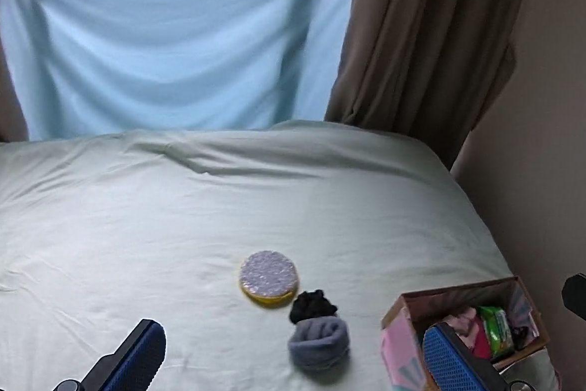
Q: If the light blue cloth located at (165, 34) swapped spots with whatever lies at the centre of the frame, would the light blue cloth located at (165, 34) head left or right?
A: right
Q: If the photo were rotated 90 degrees clockwise, which would be further left: the round sponge or the rolled grey sock located at (319, 343)?
A: the rolled grey sock
